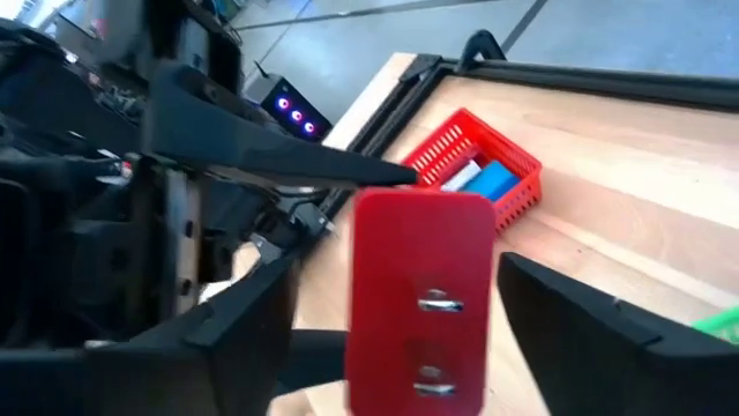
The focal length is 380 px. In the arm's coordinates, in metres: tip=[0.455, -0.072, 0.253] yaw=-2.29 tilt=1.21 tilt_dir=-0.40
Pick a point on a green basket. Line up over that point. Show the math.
Green basket: pixel (719, 325)
Spot straight below the gripper: (404, 269)
Offset right in the image ≈ 0.077 m
Offset up in the image ≈ 0.034 m (measured parallel to the ground, though from here the point appears below the landing spot)
Image right, in the arm's axes = (cos(yaw), sin(yaw)) = (cos(-2.29), sin(-2.29)) = (-0.659, -0.752)
Image up, in the arm's axes = (-sin(yaw), cos(yaw)) = (0.752, -0.659)
Move = offset right · image right + offset up · image up = 0.077 · (-0.659, -0.752) + 0.034 · (0.752, -0.659) = (-0.025, -0.080) m
New position = tip + move = (0.455, -0.072) + (-0.025, -0.080) = (0.430, -0.152) m
Length of the move = √((-0.025)² + (-0.080)²) = 0.084 m
Lined up before moving (within 0.02 m)? 0.084 ≥ 0.02, so no
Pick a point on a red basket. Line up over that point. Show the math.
Red basket: pixel (465, 140)
Spot straight below the gripper: (404, 269)
Offset right in the image ≈ -0.043 m (measured parallel to the ground, though from here the point appears right of the landing spot)
Offset up in the image ≈ 0.317 m
Image right, in the arm's axes = (cos(yaw), sin(yaw)) = (cos(-2.29), sin(-2.29)) = (-0.659, -0.752)
Image up, in the arm's axes = (-sin(yaw), cos(yaw)) = (0.752, -0.659)
Move = offset right · image right + offset up · image up = -0.043 · (-0.659, -0.752) + 0.317 · (0.752, -0.659) = (0.267, -0.177) m
New position = tip + move = (0.455, -0.072) + (0.267, -0.177) = (0.722, -0.249) m
Length of the move = √(0.267² + (-0.177)²) = 0.320 m
Lined up before moving (within 0.02 m)? 0.320 ≥ 0.02, so no
